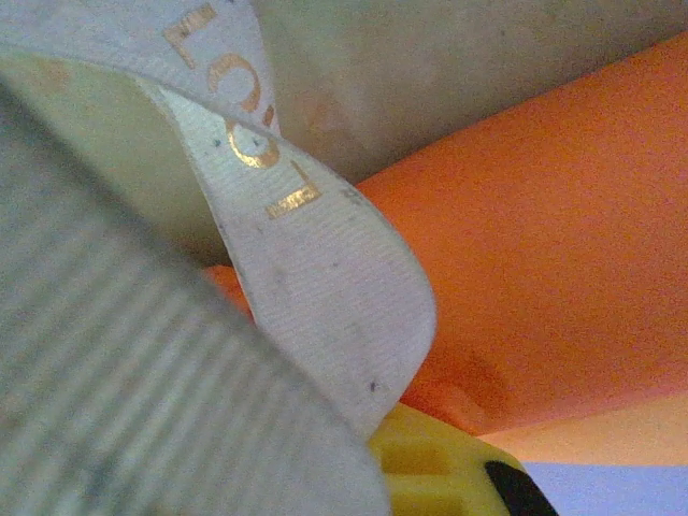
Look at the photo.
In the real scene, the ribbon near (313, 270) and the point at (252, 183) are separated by 0.7 inches, point to point.
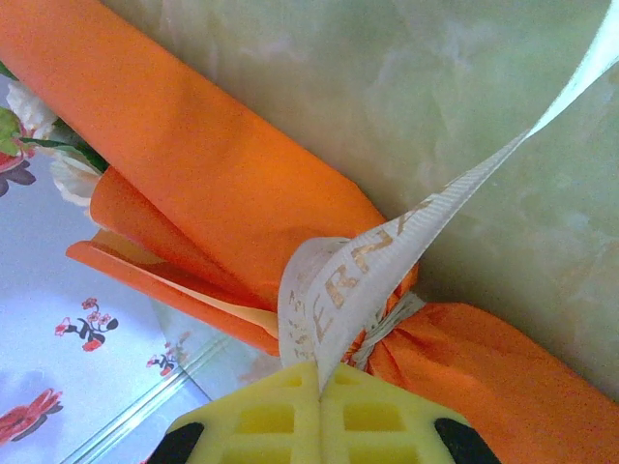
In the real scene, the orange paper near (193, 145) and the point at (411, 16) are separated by 3.8 inches, point to point.
